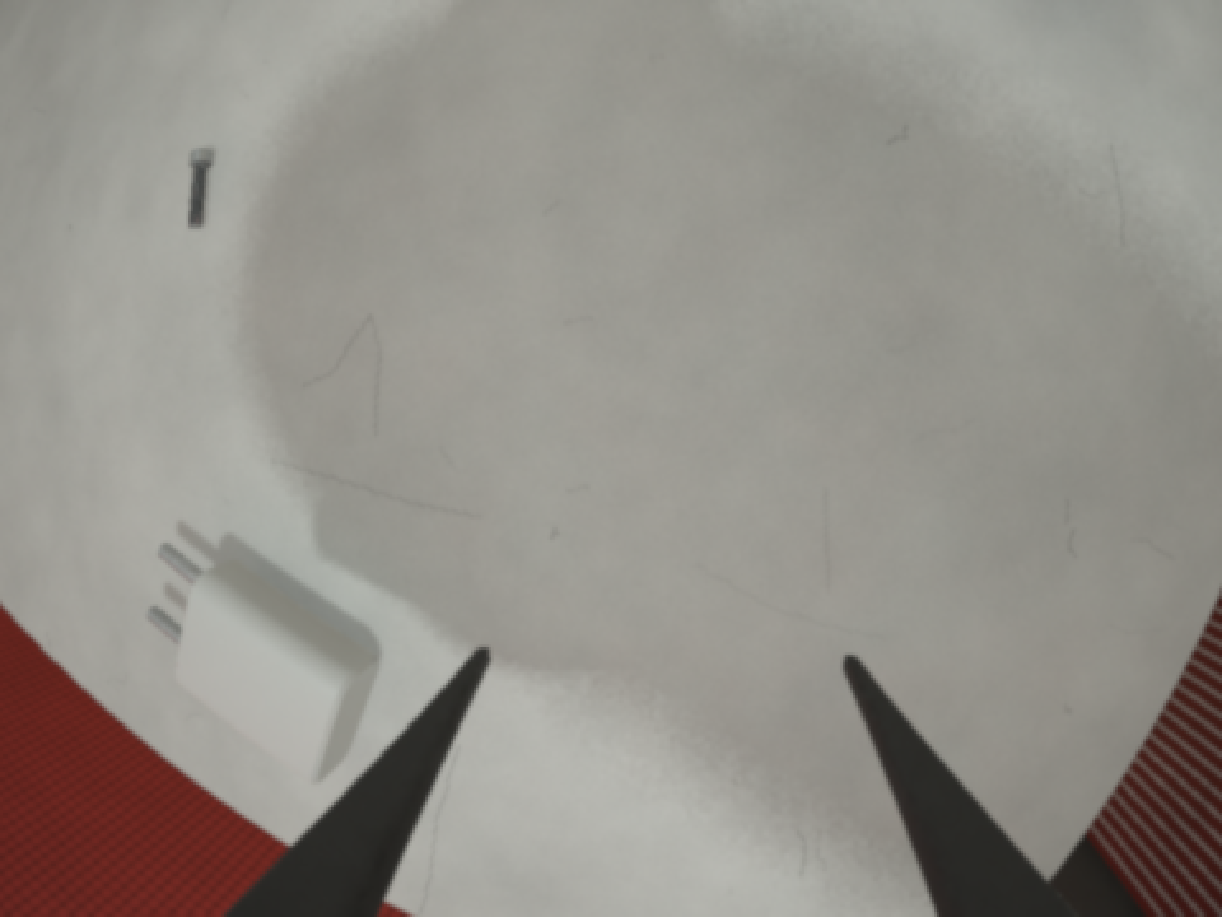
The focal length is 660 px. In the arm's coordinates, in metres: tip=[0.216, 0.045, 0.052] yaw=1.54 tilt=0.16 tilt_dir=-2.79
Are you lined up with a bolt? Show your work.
Bolt: pixel (199, 184)
Going straight down, the gripper lands at: (668, 655)
Offset right in the picture ≈ -0.114 m
Offset up in the picture ≈ 0.104 m
Picture right, in the arm's axes = (cos(yaw), sin(yaw)) = (cos(1.54), sin(1.54)) = (0.031, 1.000)
Picture up, in the arm's axes = (-sin(yaw), cos(yaw)) = (-1.000, 0.031)
Move = offset right · picture right + offset up · picture up = -0.114 · (0.031, 1.000) + 0.104 · (-1.000, 0.031) = (-0.108, -0.111) m
Target = tip + move = (0.216, 0.045) + (-0.108, -0.111) = (0.108, -0.066) m
Distance to move = √((-0.108)² + (-0.111)²) = 0.155 m
Lined up (within 0.02 m)? 0.155 ≥ 0.02, so no
